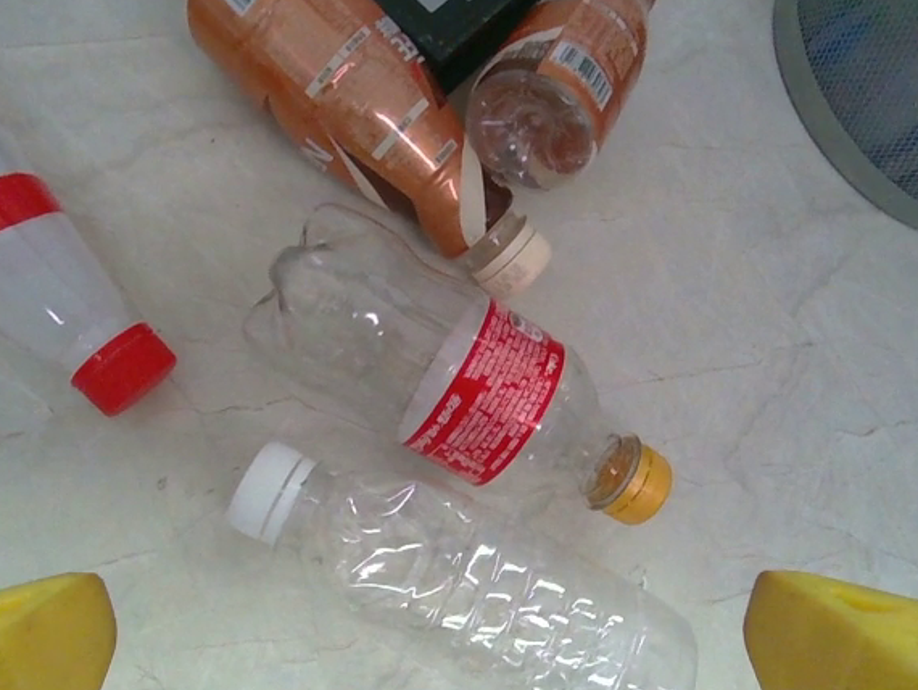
If the gripper moves left in the camera's view, relative to the white cap at pixel x=269, y=486 is it heading away from it or toward it?
toward it
If the robot finishes with the yellow cap at pixel x=646, y=494 and moves on to the red cap at pixel x=134, y=361, is its sideways motion in the image to the left or right?
left
If this photo were rotated 90 degrees counterclockwise, would the yellow cap at pixel x=646, y=494 be below or above the white cap at pixel x=269, y=486?
above
Using the usual image convention with the origin at the top-left corner, which has a smaller row index: the yellow cap at pixel x=646, y=494 or the red cap at pixel x=134, y=361?
the red cap
